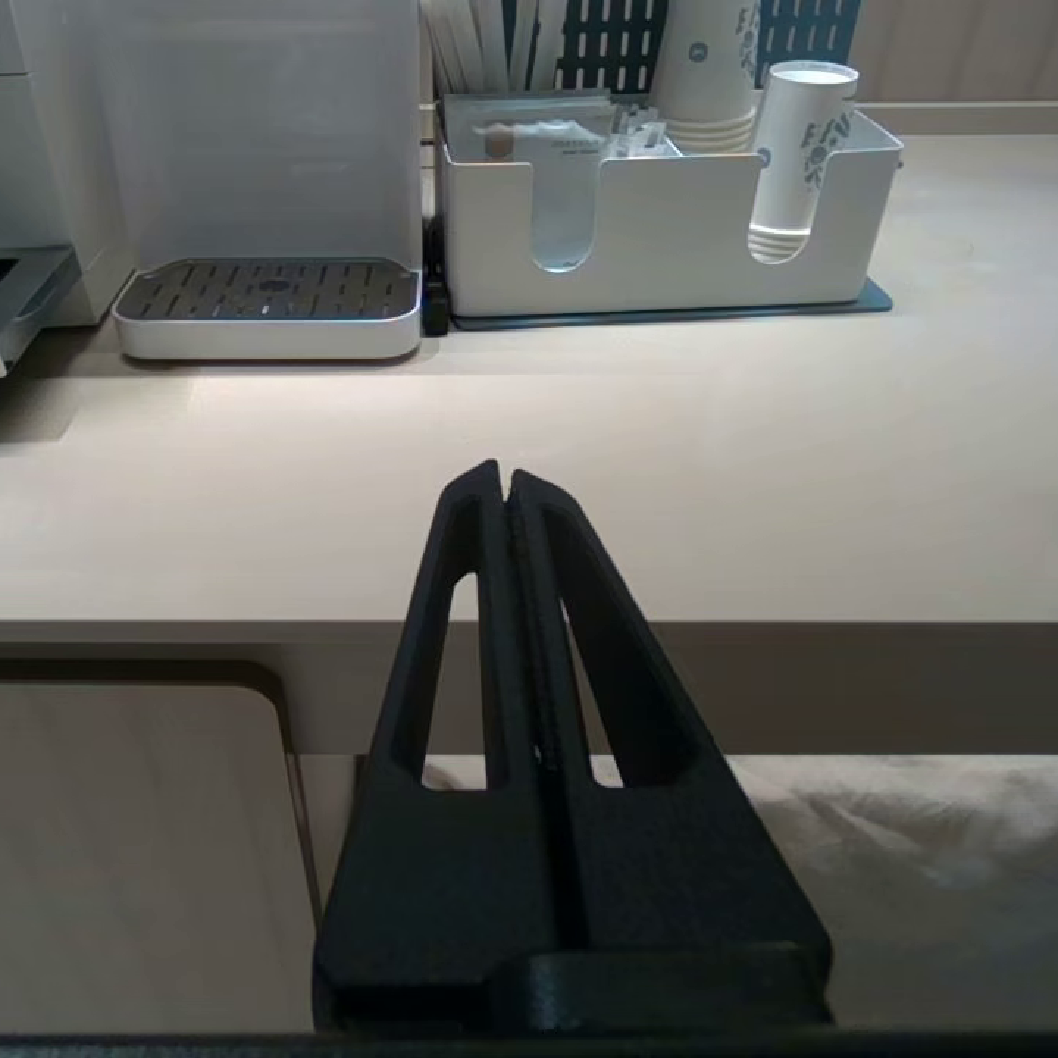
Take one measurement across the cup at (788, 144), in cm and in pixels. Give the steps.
Real span: about 4.6 cm
Edge pixels: (755, 137), (832, 153)
Apparent span = sqrt((832 - 755)^2 + (153 - 137)^2) = 79 px
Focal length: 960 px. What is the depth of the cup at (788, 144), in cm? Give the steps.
Distance = focal length * real span / apparent span = 960 * 4.6 / 79 = 55.9 cm
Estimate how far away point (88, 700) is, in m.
0.439
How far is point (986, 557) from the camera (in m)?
0.437
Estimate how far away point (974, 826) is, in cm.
70.3
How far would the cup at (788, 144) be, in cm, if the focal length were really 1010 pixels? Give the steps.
Distance = focal length * real span / apparent span = 1010 * 4.6 / 79 = 58.8 cm
